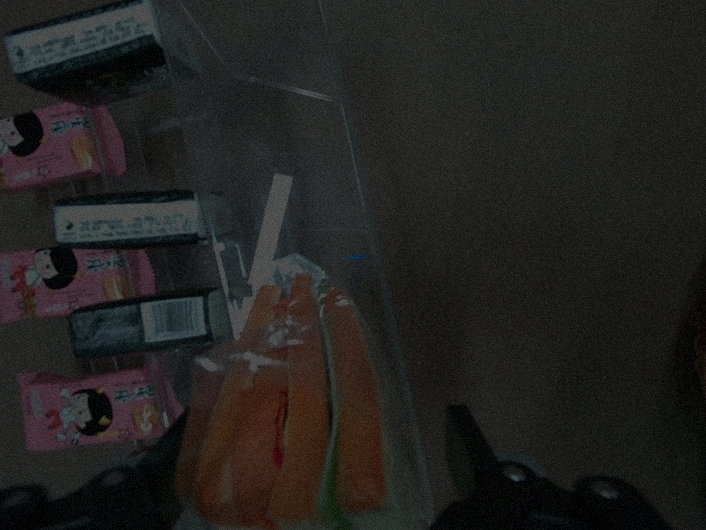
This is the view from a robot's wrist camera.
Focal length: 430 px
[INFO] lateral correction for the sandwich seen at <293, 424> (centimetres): 0.8 to the left
